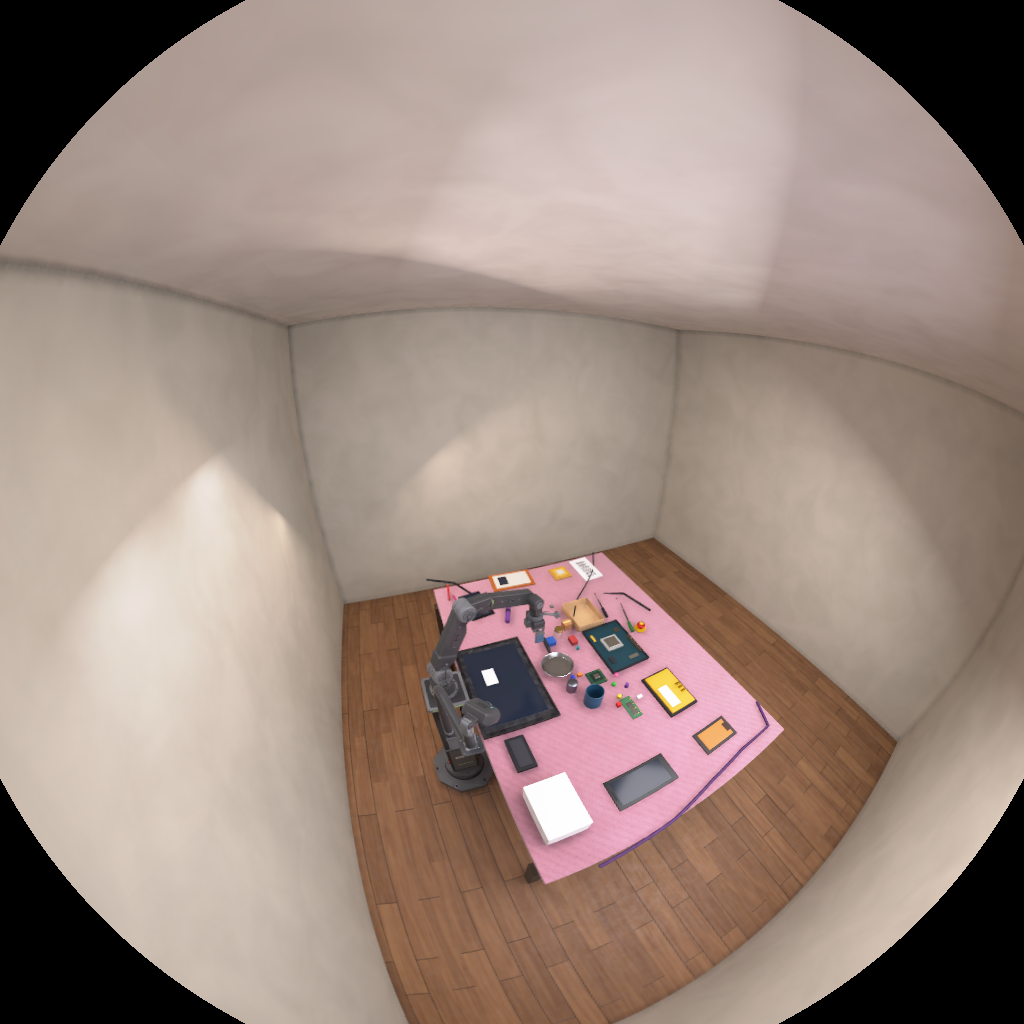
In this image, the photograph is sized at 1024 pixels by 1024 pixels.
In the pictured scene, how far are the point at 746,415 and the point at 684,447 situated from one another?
0.946 m

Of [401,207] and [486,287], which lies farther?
[486,287]

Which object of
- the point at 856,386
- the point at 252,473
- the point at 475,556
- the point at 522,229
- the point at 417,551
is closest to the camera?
the point at 522,229

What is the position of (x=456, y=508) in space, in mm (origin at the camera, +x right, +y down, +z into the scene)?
(-517, -33, 3214)

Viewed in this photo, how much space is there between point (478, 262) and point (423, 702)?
2705mm

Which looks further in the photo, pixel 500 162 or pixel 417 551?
pixel 417 551

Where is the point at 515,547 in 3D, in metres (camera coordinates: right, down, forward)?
(0.037, 0.372, 3.636)

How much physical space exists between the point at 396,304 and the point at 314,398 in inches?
38.97

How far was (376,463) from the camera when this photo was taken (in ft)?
9.098

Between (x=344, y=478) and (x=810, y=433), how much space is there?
3.972 meters

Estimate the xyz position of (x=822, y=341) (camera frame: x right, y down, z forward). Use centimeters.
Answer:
(231.8, -127.3, 163.1)

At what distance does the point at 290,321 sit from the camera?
6.200 ft

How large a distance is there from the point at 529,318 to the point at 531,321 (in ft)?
0.107

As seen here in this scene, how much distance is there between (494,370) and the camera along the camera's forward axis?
279.7 centimetres

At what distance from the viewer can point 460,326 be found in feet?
8.329

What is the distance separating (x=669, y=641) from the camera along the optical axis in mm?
1784

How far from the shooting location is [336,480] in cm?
269.9

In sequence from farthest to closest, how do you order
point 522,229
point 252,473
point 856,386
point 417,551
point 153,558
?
1. point 417,551
2. point 856,386
3. point 252,473
4. point 522,229
5. point 153,558

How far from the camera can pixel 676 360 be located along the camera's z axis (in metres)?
3.375

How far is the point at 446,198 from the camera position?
580mm

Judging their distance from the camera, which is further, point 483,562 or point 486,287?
point 483,562

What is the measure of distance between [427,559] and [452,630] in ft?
7.095

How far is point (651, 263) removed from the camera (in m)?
1.049
